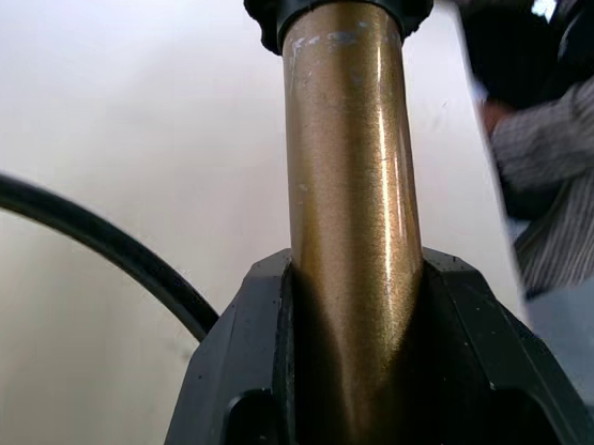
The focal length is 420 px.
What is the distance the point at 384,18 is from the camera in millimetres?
85

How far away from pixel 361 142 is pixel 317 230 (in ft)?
0.061

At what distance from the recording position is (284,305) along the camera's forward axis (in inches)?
2.78

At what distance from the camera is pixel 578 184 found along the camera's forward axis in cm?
59.9

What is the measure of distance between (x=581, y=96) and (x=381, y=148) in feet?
1.898

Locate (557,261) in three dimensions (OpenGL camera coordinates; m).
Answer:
(0.435, -0.066, -0.681)

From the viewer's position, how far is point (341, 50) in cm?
8.1

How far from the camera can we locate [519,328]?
62 mm

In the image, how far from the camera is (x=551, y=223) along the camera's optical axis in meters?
0.660

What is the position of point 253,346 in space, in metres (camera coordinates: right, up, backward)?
(-0.006, -0.018, -0.062)

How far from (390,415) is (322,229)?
0.108 feet

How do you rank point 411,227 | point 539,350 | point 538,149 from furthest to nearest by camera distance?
point 538,149 > point 411,227 > point 539,350

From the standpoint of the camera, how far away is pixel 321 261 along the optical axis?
0.250ft

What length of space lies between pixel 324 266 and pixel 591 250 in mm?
739

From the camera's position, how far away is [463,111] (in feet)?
1.071

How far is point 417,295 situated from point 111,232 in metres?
0.066

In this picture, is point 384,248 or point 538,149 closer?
point 384,248

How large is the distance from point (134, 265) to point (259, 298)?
35mm

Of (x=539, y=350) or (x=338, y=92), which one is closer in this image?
(x=539, y=350)

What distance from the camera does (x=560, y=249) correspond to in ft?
2.190

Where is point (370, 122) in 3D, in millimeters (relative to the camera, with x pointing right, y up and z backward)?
(14, 19, -80)

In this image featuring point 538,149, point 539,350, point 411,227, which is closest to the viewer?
point 539,350
